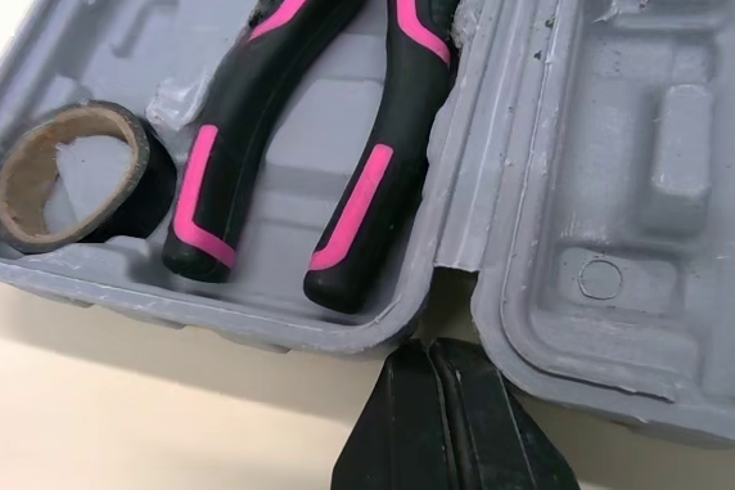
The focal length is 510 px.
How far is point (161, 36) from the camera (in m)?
0.137
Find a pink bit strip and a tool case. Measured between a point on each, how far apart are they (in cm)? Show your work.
Pink bit strip: at (337, 248), depth ≈ 9.3 cm
Tool case: at (611, 184), depth ≈ 9.3 cm
Difference across the image ≈ 5.2 cm
Depth difference = 9.3 - 9.3 = 0.0 cm
Straight-line distance = √(difference across the image² + depth difference²) = √(5.2² + 0.0²) = 5.2 cm
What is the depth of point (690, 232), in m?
0.088
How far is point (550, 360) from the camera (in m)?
0.072
